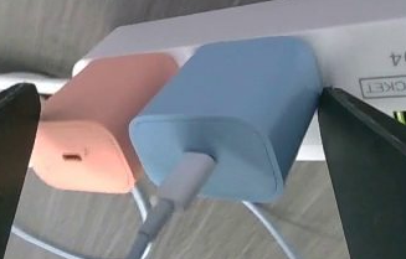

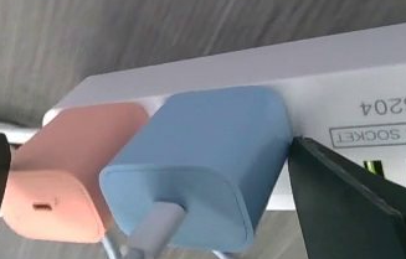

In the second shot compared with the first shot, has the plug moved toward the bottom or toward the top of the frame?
Toward the bottom.
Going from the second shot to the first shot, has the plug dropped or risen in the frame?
Risen.
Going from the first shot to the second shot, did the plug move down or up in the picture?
Down.
